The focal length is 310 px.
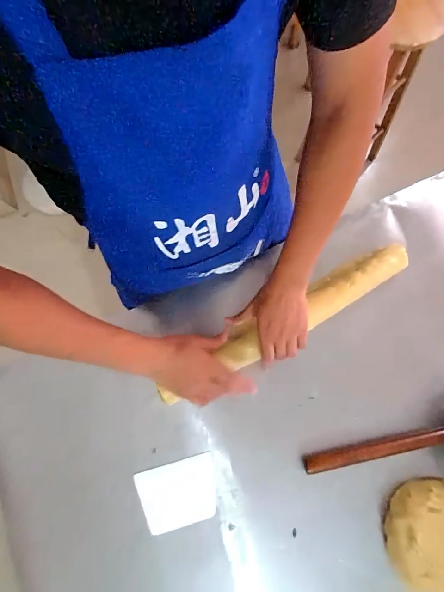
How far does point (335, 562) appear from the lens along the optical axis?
521 mm

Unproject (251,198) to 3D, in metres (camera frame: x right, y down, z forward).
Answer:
(0.042, -0.137, 0.426)

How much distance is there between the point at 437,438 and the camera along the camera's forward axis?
54.5 cm

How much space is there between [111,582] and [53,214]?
1465mm

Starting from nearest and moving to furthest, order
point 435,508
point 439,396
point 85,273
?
point 435,508, point 439,396, point 85,273

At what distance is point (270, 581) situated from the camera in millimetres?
522

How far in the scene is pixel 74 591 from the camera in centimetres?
51.3

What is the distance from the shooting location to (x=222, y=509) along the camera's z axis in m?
0.548

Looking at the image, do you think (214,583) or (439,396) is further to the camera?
(439,396)

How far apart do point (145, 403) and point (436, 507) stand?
516 mm

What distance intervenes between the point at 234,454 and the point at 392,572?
30.2 cm

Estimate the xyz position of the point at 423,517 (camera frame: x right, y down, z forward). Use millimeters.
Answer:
(324, 355, 504)

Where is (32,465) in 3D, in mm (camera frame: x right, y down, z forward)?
(-323, 289, 548)

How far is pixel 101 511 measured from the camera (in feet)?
1.759

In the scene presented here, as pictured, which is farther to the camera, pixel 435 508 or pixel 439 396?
pixel 439 396

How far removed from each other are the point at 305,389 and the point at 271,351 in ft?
0.465

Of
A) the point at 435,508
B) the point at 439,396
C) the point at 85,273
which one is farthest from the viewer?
the point at 85,273

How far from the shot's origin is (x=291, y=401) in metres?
0.597

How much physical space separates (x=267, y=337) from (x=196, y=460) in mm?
255

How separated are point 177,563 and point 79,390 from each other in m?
0.332

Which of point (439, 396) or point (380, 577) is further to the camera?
point (439, 396)

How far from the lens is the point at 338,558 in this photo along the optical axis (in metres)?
0.521

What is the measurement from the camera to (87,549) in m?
0.523
